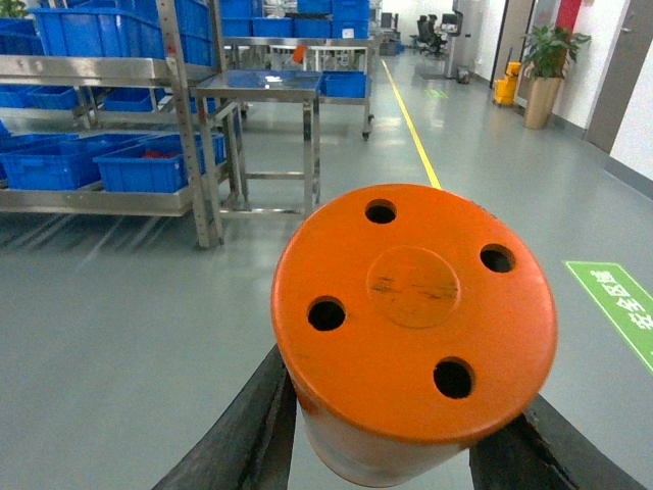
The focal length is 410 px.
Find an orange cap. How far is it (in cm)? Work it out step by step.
Location: (413, 307)
Edges: (274, 283), (555, 347)
Size in pixels = √((555 − 274)² + (347 − 283)²) = 288 px
Physical size ≈ 4.6 cm
Depth = focal length × physical size / size in pixels = 410 × 4.6 / 288 = 6.5 cm
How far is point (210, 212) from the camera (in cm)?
226.7
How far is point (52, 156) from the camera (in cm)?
183.1
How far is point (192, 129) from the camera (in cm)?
182.3
